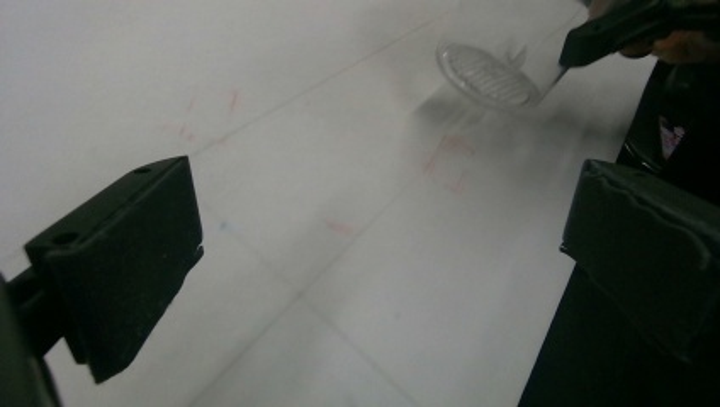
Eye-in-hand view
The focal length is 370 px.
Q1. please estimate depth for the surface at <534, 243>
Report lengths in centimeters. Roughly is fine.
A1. Approximately 23 cm.

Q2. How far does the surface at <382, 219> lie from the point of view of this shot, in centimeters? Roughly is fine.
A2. I'd say 20 cm.

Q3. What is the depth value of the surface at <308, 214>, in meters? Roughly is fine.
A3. Estimated at 0.19 m.

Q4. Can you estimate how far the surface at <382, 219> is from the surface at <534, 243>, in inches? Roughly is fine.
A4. 4 in

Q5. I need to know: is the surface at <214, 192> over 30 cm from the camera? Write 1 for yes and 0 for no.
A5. 0

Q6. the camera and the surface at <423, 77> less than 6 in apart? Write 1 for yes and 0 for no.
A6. 0

